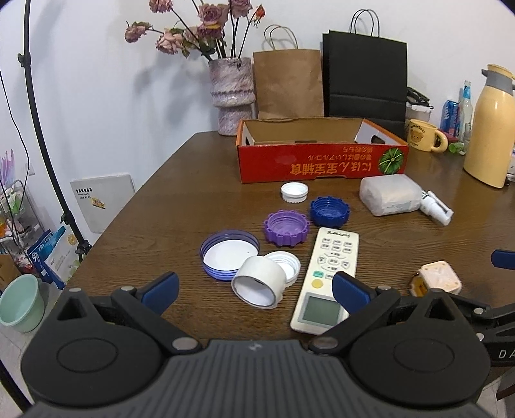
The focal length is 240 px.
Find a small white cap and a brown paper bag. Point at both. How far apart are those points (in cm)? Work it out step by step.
Small white cap: pixel (294, 192), depth ≈ 35.1 cm
Brown paper bag: pixel (286, 76), depth ≈ 61.7 cm
Offset across the image ≈ 37.5 cm
Depth offset = 61.7 - 35.1 = 26.6 cm
Distance = √(offset across the image² + depth offset²) = √(37.5² + 26.6²) = 46.0 cm
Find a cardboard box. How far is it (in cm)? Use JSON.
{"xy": [304, 148], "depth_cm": 37.6}
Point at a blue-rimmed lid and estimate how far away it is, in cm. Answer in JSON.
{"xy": [330, 212], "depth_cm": 30.9}
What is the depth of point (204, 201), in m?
0.377
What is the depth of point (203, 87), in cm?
70.7
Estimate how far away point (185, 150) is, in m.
0.599
